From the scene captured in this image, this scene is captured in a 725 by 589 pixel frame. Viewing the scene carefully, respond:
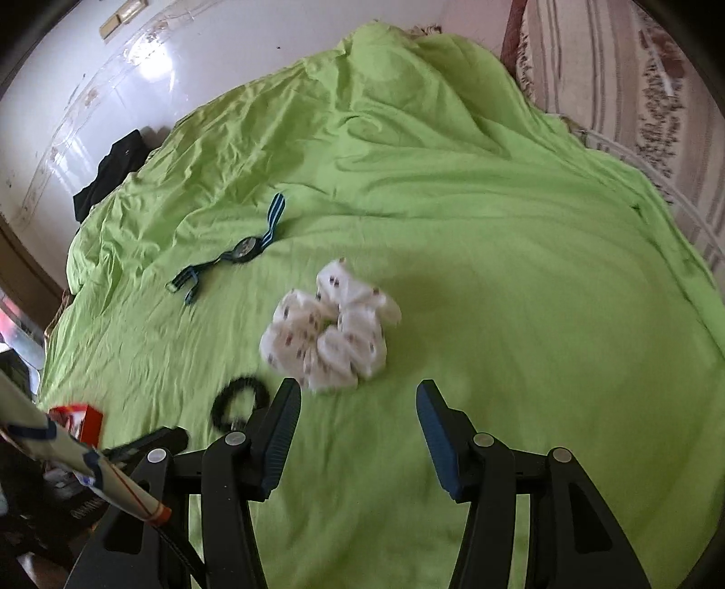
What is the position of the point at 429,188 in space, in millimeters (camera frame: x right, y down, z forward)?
(68, -116, 236)

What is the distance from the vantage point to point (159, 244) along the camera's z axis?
1.346ft

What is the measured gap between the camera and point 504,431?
124 millimetres

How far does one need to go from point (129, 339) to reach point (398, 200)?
1.361 feet

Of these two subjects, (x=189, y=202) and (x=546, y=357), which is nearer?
(x=546, y=357)

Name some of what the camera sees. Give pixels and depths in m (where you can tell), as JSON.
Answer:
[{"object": "bracelet", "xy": [240, 401]}, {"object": "scrunchie", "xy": [331, 338], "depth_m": 0.168}, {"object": "watch", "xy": [240, 252], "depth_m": 0.328}]

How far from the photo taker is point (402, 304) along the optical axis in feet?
0.643

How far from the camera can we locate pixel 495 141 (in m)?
0.248

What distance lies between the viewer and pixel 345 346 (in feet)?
0.540

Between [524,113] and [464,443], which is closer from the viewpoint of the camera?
[464,443]

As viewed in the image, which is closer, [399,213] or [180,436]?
[180,436]

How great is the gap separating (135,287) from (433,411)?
56.1cm

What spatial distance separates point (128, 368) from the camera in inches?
10.86

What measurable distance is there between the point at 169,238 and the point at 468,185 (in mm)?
476

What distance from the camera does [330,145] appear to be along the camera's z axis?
316 mm

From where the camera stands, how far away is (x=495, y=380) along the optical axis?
0.142m

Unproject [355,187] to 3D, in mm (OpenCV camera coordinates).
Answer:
(-2, -131, 273)

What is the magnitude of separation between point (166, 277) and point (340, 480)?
40.8cm
